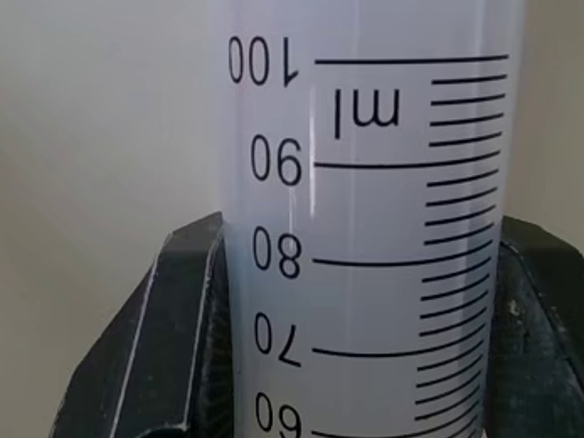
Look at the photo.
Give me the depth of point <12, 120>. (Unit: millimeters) 101
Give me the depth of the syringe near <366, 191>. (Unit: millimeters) 70
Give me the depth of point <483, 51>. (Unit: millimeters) 68
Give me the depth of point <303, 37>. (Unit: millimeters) 68
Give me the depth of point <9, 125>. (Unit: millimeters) 102
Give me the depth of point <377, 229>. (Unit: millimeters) 71
